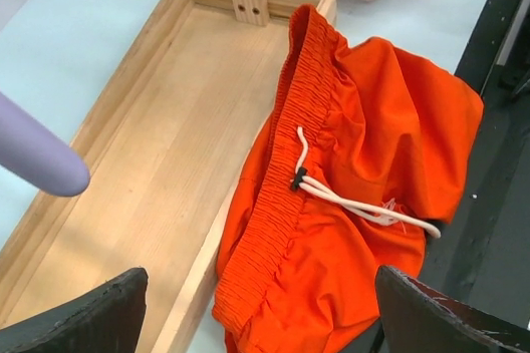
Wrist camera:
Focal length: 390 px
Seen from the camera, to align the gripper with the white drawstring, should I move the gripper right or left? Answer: right
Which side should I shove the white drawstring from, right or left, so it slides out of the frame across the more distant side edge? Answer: right
